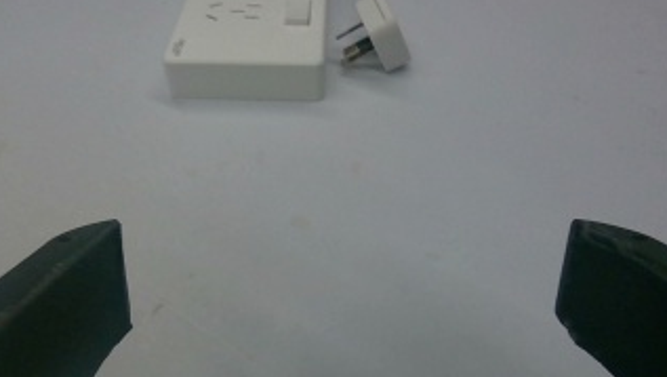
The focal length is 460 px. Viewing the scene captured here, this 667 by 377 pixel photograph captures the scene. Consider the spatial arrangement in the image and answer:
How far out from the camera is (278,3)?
277mm

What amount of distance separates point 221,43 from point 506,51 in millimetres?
172

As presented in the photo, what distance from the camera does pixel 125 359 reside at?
6.30 inches

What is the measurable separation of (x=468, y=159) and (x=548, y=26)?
0.461 ft

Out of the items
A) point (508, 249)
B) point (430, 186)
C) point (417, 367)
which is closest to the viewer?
point (417, 367)

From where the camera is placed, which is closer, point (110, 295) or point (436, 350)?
point (110, 295)

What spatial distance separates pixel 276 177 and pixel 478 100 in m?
0.12

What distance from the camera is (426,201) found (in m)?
0.21

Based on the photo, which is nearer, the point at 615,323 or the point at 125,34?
the point at 615,323

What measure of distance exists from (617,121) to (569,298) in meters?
0.20

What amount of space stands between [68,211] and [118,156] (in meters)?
0.04

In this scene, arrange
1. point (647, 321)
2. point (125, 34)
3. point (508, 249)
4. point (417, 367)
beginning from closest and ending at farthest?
point (647, 321) → point (417, 367) → point (508, 249) → point (125, 34)

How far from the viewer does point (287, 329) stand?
6.74 inches

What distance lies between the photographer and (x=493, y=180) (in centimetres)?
22.5

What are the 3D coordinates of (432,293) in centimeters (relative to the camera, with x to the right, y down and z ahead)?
(3.9, 4.2, 18.4)

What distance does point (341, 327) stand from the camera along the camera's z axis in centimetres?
17.3

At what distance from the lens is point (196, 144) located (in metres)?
0.23

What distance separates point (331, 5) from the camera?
32.2 cm

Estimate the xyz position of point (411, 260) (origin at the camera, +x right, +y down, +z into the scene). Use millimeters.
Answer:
(32, 30, 194)

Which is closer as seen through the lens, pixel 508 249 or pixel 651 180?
pixel 508 249

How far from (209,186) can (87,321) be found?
0.14 metres

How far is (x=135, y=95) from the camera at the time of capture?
0.843 ft

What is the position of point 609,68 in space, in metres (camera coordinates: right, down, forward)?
(0.161, -0.070, 0.284)
